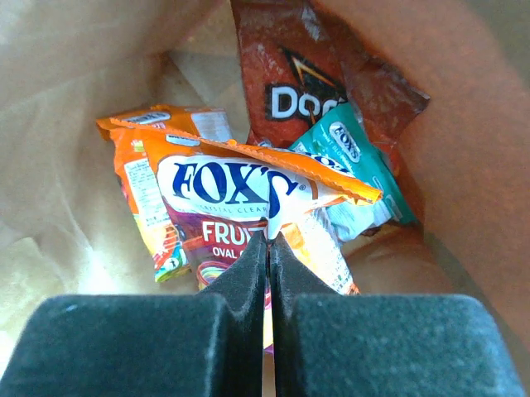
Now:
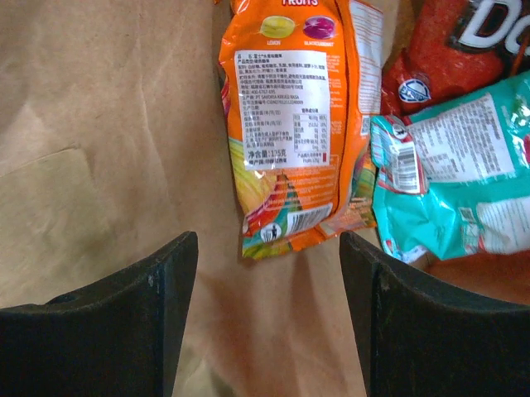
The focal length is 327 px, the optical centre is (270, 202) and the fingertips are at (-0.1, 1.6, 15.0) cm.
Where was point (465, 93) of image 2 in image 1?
[293, 143]
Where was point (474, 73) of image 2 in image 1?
[291, 131]
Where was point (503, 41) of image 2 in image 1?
[297, 111]
